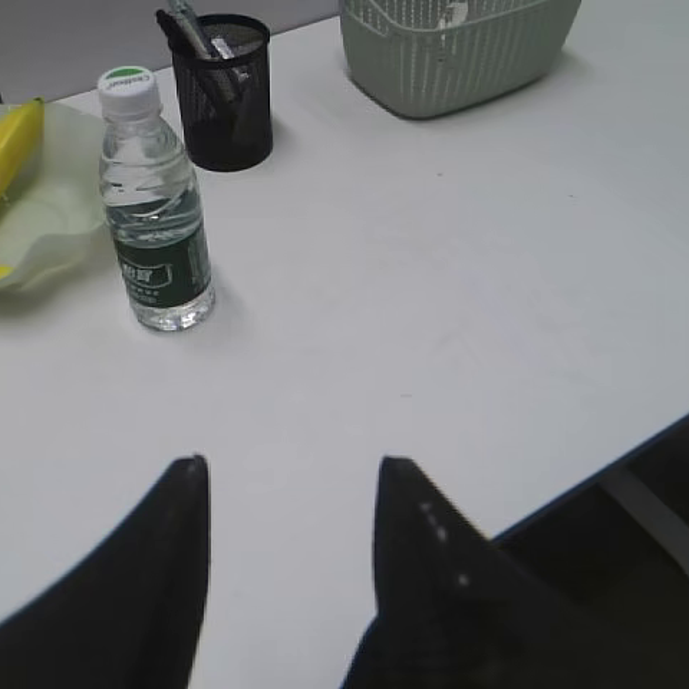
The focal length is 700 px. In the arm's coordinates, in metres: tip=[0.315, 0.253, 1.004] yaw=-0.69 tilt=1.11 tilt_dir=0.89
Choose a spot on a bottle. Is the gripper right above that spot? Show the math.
Bottle: at (151, 197)
Going straight down, the gripper lands: below the image
Offset right in the image ≈ -0.079 m
Offset up in the image ≈ 0.270 m
Image right, in the arm's axes = (cos(yaw), sin(yaw)) = (cos(-0.69), sin(-0.69)) = (0.771, -0.637)
Image up, in the arm's axes = (-sin(yaw), cos(yaw)) = (0.637, 0.771)
Move = offset right × image right + offset up × image up = -0.079 × (0.771, -0.637) + 0.270 × (0.637, 0.771) = (0.111, 0.258) m
Goal = tip + move = (0.315, 0.253) + (0.111, 0.258) = (0.426, 0.511) m
Length of the move = √(0.111² + 0.258²) = 0.281 m
Lined up (within 0.02 m)? 0.281 ≥ 0.02, so no
